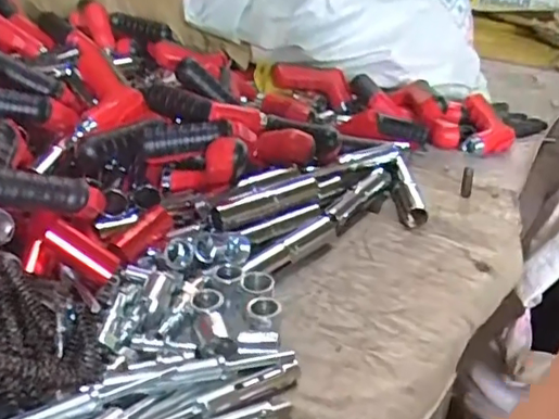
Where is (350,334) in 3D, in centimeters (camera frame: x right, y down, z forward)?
(6.1, 10.9, 54.0)

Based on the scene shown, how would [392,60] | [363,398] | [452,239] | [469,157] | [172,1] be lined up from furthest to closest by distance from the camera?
[172,1] > [392,60] > [469,157] > [452,239] > [363,398]

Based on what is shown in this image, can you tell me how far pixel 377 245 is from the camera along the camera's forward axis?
2.191 ft

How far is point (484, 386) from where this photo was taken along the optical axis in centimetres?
78.5

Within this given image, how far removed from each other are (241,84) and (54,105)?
1.182 ft

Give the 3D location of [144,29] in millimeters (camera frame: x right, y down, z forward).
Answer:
(-238, -317, 1101)

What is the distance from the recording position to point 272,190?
2.189ft

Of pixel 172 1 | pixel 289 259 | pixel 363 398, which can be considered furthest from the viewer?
pixel 172 1

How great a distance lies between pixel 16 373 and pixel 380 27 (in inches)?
31.18

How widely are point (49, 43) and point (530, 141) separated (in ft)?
2.425

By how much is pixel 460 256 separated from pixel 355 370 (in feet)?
0.686

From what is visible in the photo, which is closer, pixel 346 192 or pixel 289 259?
pixel 289 259

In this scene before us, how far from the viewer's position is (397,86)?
103.6 cm

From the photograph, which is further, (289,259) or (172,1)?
(172,1)

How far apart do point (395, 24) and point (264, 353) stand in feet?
2.319

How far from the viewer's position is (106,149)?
2.203ft

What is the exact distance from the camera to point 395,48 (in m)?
1.023

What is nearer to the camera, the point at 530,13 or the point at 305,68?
the point at 305,68

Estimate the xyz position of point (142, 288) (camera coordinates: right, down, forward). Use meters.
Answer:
(-0.125, 0.072, 0.569)

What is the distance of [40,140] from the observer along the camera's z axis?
76.6 cm

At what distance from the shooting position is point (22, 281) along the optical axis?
48.7cm

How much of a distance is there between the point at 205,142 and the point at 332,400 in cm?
31.8

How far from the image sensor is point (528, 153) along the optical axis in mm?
890
